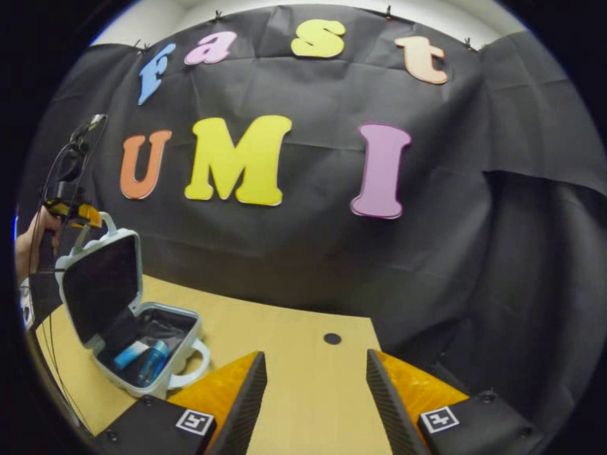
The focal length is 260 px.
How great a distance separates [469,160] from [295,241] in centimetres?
64.8

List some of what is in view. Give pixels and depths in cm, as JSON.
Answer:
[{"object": "pale blue tube", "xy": [130, 354], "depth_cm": 42.0}, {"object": "black cloth wall", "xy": [315, 238], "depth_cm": 72.3}, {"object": "wooden table", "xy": [300, 437], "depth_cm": 27.1}]

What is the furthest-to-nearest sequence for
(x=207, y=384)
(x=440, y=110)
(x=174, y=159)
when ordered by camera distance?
(x=174, y=159) > (x=440, y=110) > (x=207, y=384)

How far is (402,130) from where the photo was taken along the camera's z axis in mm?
669

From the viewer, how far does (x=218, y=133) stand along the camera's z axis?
75.7cm

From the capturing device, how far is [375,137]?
671 mm

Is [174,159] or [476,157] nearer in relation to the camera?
[476,157]

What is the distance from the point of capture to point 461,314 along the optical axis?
2.294 ft

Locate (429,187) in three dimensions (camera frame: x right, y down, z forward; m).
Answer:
(0.375, -0.147, 0.684)

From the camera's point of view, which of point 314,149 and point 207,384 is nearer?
point 207,384

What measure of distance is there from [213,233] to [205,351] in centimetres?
44.1

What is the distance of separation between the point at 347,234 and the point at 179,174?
62.3 centimetres

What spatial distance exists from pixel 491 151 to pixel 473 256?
1.422ft

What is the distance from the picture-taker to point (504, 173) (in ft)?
2.12

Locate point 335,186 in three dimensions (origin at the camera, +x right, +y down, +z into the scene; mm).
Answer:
(89, -132, 691)

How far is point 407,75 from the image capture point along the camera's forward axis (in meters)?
0.67

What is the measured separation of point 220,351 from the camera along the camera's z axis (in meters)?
0.50

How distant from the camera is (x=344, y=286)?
0.73 meters
